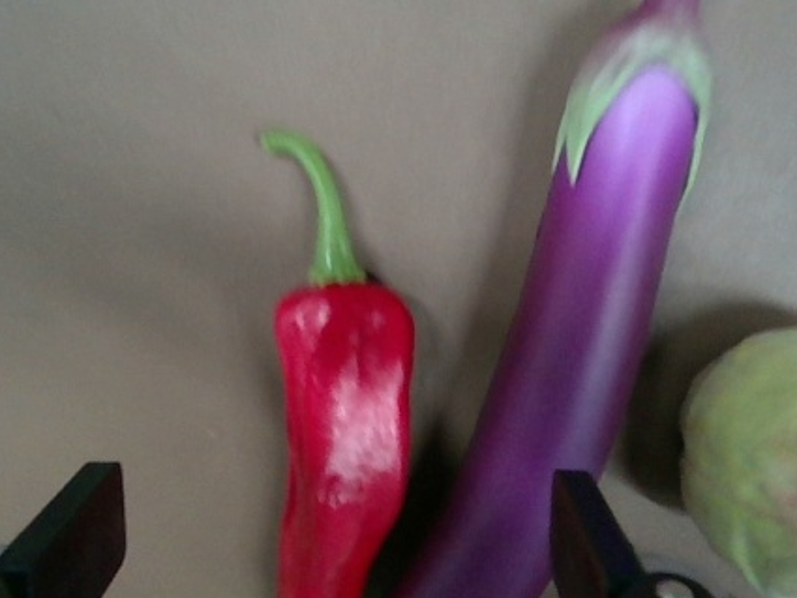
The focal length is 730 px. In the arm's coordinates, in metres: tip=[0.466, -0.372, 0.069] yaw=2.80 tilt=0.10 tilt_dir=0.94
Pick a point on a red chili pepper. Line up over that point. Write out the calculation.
Red chili pepper: pixel (344, 330)
Going straight down, the gripper lands at: (352, 426)
Error right in the image ~ -0.002 m
Error up in the image ~ 0.027 m
Image right, in the arm's axes = (cos(yaw), sin(yaw)) = (cos(2.80), sin(2.80)) = (-0.942, 0.335)
Image up, in the arm's axes = (-sin(yaw), cos(yaw)) = (-0.335, -0.942)
Move = error right * image right + error up * image up = -0.002 * (-0.942, 0.335) + 0.027 * (-0.335, -0.942) = (-0.007, -0.026) m
New position = tip + move = (0.466, -0.372) + (-0.007, -0.026) = (0.459, -0.398) m
Length of the move = sqrt((-0.007)**2 + (-0.026)**2) = 0.027 m
Lined up to begin with (within 0.02 m)? 0.027 >= 0.02, so no
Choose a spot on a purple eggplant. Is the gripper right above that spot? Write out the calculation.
Purple eggplant: pixel (631, 134)
Going straight down, the gripper lands at: (352, 426)
Error right in the image ~ 0.074 m
Error up in the image ~ 0.081 m
Image right, in the arm's axes = (cos(yaw), sin(yaw)) = (cos(2.80), sin(2.80)) = (-0.942, 0.335)
Image up, in the arm's axes = (-sin(yaw), cos(yaw)) = (-0.335, -0.942)
Move = error right * image right + error up * image up = 0.074 * (-0.942, 0.335) + 0.081 * (-0.335, -0.942) = (-0.097, -0.052) m
New position = tip + move = (0.466, -0.372) + (-0.097, -0.052) = (0.369, -0.424) m
Length of the move = sqrt((-0.097)**2 + (-0.052)**2) = 0.110 m
Lined up (within 0.02 m)? 0.110 >= 0.02, so no
